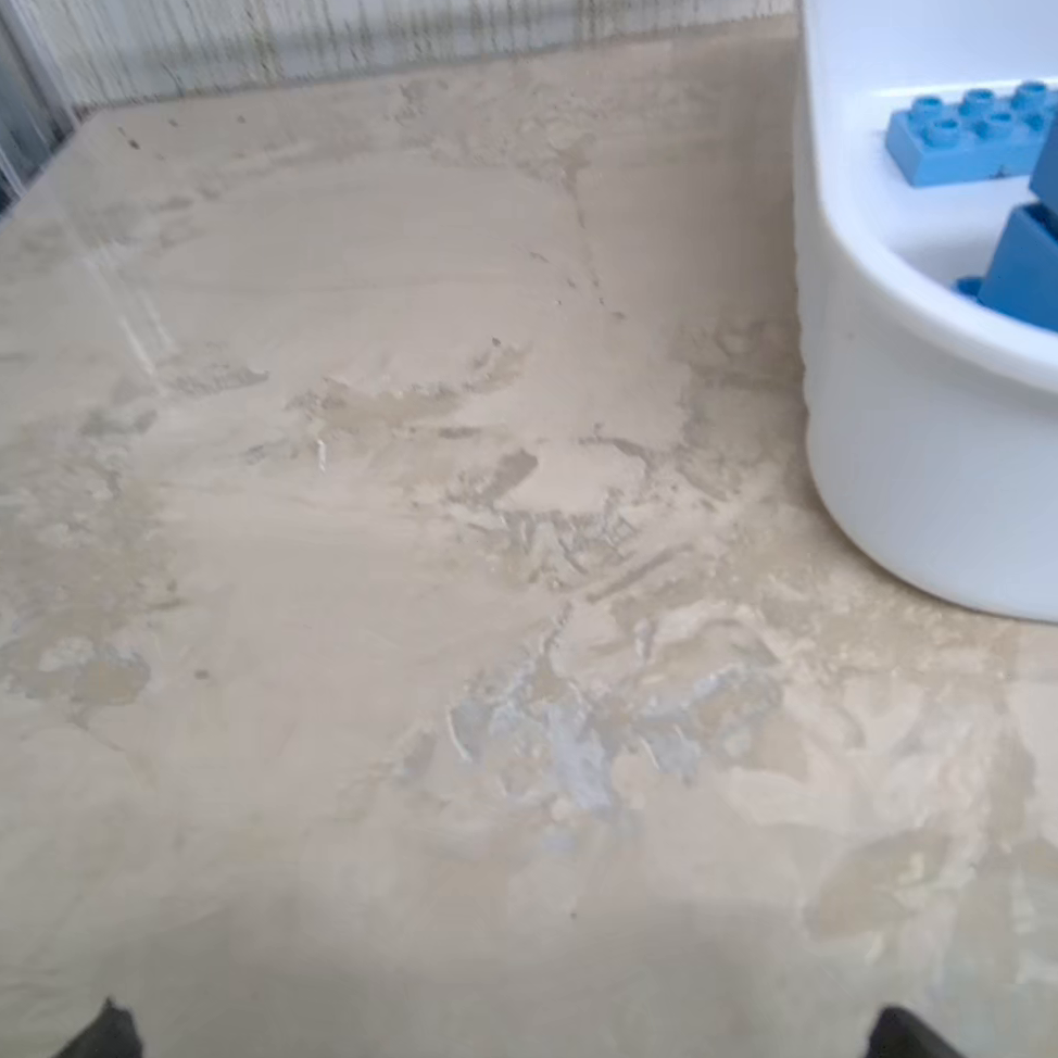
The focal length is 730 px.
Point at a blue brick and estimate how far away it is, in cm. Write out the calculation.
Pixel: (980, 139)
Opposite edges: (967, 92), (979, 180)
Size in the image = sqrt((979 - 967)**2 + (180 - 92)**2) = 89 px
Physical size ~ 3.0 cm
Distance = focal length * physical size / size in the image = 730 * 3.0 / 89 = 24.6 cm
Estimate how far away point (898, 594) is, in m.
0.16
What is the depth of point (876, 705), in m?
0.14
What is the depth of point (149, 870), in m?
0.14
